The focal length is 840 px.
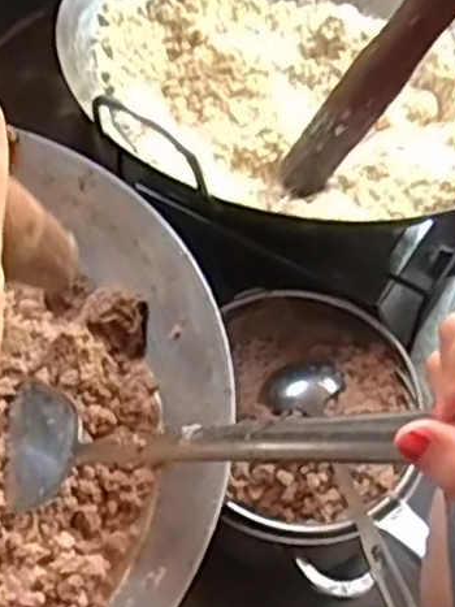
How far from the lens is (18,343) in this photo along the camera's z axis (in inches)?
27.32

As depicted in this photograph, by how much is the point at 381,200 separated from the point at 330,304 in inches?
4.70

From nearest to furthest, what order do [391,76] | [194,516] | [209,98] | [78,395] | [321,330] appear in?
1. [194,516]
2. [78,395]
3. [391,76]
4. [321,330]
5. [209,98]

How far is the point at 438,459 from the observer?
0.295m

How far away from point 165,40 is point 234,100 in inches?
4.44

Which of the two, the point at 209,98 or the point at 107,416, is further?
the point at 209,98

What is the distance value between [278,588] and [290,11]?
2.282ft

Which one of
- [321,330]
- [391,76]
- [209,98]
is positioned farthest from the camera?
[209,98]

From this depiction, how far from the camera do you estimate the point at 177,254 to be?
71.1 cm

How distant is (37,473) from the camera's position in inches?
24.83

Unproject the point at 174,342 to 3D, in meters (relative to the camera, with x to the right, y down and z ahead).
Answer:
(-0.045, 0.033, 0.713)

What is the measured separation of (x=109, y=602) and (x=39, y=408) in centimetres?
16.0

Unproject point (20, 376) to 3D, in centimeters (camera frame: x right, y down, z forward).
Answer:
(-16.9, 5.9, 67.9)

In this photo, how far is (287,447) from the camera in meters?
0.403

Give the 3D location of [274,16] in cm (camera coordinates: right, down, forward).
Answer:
(5.9, -35.5, 107.8)

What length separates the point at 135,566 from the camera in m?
0.625

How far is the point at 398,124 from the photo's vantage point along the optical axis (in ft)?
3.279

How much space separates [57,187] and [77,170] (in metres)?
0.028

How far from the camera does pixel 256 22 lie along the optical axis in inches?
42.00

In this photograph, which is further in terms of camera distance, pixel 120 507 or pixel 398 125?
pixel 398 125

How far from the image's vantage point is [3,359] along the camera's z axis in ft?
2.251

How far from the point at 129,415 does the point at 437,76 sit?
58.2 centimetres

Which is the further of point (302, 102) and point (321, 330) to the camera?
point (302, 102)
